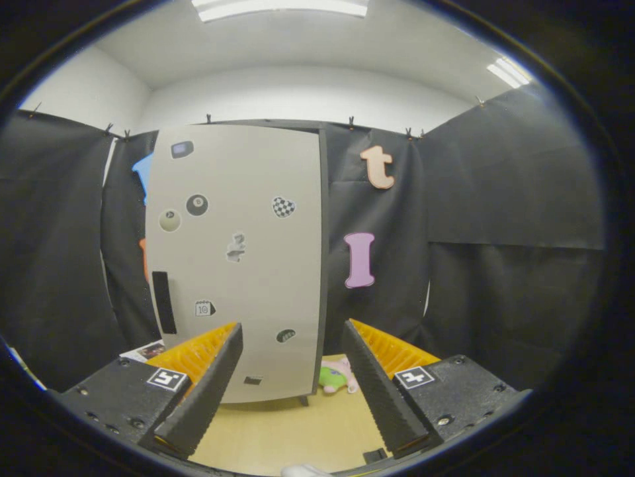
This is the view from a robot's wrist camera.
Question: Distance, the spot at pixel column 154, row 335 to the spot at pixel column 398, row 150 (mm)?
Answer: About 1779 mm.

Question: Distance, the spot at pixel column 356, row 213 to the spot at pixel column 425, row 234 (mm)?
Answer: About 431 mm.

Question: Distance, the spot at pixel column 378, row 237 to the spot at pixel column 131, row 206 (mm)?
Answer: About 1281 mm.

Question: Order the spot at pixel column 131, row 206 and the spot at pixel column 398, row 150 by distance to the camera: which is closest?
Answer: The spot at pixel column 131, row 206.

